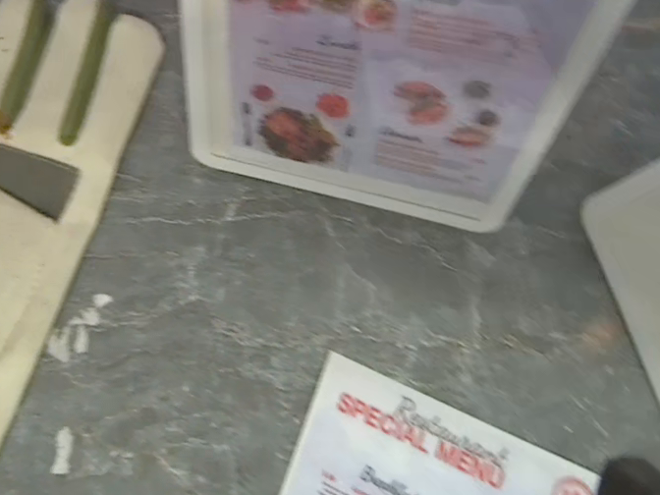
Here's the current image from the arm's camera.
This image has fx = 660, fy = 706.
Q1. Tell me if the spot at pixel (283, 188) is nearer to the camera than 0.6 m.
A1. yes

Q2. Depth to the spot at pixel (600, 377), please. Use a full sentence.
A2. The spot at pixel (600, 377) sits 0.361 m from the camera.

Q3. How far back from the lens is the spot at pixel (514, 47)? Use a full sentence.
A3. From the lens, the spot at pixel (514, 47) is about 0.260 m away.

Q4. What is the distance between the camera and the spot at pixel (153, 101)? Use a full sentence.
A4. Judging by eye, the spot at pixel (153, 101) is 0.376 m from the camera.

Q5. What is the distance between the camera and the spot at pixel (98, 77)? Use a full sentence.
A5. The distance from the camera to the spot at pixel (98, 77) is 0.366 m.

